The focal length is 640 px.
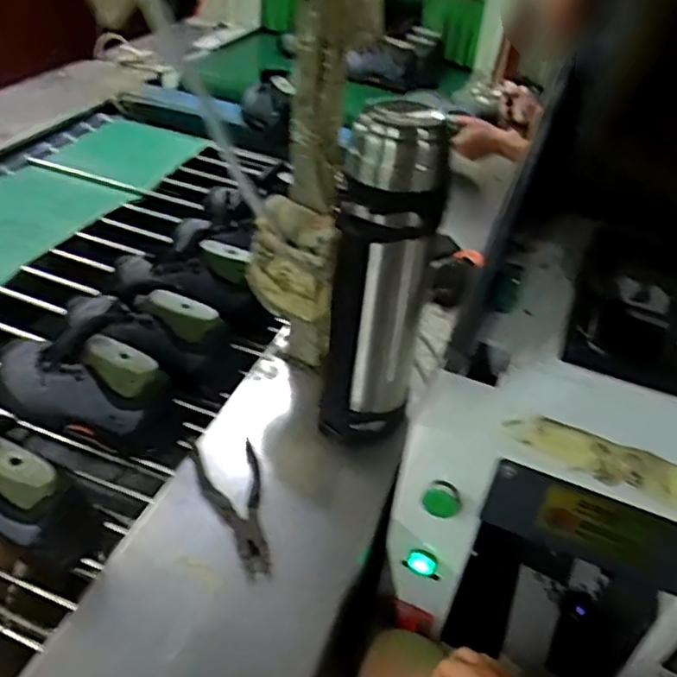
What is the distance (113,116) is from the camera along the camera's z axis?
186.9 cm

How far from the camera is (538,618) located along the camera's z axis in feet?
3.219

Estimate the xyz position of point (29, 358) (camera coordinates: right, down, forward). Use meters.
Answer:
(-0.409, 0.027, 0.847)

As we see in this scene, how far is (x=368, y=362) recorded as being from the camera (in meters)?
0.765

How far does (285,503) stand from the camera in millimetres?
760

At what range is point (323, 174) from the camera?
74.7 cm

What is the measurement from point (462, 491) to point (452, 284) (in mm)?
494

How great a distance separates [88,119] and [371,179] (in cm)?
140.6

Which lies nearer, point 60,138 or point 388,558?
point 388,558

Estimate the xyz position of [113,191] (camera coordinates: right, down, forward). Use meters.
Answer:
(-0.510, -0.334, 1.450)

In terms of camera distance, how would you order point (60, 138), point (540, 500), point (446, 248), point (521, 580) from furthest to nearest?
point (60, 138), point (446, 248), point (521, 580), point (540, 500)

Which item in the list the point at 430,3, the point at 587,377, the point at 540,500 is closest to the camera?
the point at 540,500

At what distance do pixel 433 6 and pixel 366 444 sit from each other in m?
1.902

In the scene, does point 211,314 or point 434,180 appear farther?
point 211,314

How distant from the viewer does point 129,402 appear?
0.796m

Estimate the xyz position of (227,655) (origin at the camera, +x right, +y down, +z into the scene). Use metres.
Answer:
(-0.103, 0.294, 0.592)

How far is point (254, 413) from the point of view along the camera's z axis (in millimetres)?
879

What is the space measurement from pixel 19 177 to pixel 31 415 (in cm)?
85.5

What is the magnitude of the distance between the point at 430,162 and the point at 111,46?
1.953m

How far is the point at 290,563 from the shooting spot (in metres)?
0.707

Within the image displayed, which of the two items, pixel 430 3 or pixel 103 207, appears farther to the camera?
pixel 430 3

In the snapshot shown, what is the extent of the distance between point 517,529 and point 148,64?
1.956 meters

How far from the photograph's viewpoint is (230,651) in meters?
0.597
